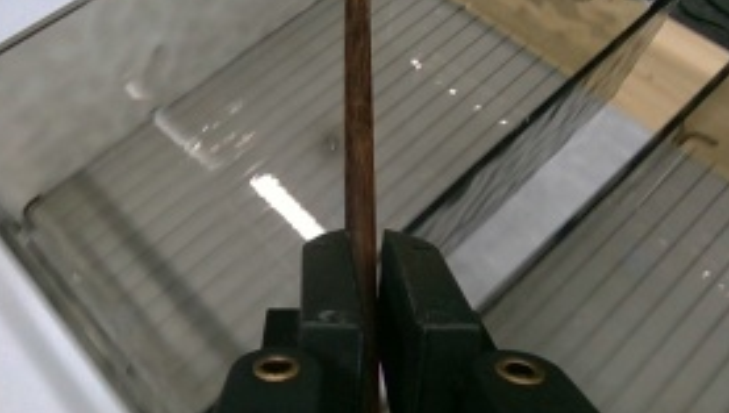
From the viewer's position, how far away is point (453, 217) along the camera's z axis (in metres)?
0.199

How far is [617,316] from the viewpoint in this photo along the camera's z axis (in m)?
0.236

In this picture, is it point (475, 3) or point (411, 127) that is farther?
point (475, 3)

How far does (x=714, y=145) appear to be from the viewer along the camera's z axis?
0.274 metres

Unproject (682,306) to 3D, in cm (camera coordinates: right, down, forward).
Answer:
(12.7, 4.0, 24.0)

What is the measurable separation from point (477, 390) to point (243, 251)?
0.188 meters

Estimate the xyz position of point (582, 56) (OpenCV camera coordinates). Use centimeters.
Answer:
(10.6, -7.3, 29.5)

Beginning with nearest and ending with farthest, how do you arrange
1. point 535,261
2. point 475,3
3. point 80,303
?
point 80,303
point 535,261
point 475,3

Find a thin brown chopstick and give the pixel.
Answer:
[356, 90]

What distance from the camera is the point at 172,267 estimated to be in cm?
23.9

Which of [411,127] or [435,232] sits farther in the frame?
[411,127]

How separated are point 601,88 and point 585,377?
11.5cm

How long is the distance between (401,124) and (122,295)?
0.491ft

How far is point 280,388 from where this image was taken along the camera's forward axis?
6.4 cm

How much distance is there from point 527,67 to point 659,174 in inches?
3.17

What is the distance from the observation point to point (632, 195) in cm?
26.5

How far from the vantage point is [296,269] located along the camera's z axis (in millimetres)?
240

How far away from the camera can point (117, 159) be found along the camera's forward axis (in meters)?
0.265
